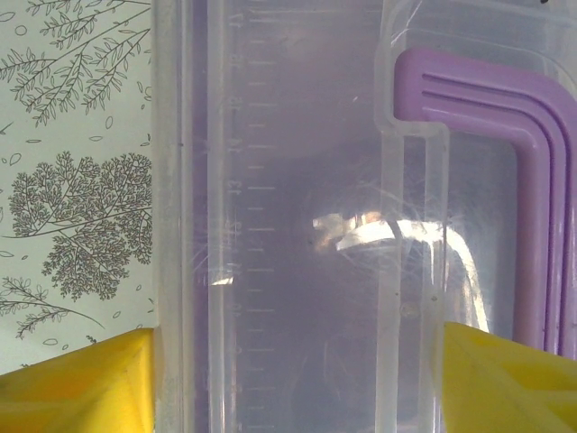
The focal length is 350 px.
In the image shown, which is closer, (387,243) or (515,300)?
(387,243)

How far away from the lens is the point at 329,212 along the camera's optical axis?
0.186m

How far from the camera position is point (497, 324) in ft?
0.687

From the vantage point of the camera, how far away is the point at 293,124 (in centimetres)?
18.8

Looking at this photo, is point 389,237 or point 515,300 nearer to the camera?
point 389,237

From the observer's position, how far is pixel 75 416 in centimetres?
6.2

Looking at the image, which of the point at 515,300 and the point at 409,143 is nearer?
the point at 409,143

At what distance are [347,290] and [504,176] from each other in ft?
0.392

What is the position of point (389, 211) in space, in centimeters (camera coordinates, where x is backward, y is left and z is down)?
(-18.5, -5.1, -0.3)

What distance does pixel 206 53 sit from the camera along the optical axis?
185 mm

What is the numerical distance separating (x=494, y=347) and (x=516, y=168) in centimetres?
17.1

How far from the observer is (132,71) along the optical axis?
0.205 meters

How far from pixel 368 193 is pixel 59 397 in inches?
6.09

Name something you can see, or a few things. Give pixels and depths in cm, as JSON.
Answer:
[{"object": "purple handle", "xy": [532, 180], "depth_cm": 20.3}]

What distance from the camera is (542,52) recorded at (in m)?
0.208

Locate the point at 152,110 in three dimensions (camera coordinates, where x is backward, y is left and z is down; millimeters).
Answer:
(-206, 82, -63)

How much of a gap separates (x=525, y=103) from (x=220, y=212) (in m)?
0.180

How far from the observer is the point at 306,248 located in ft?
0.606
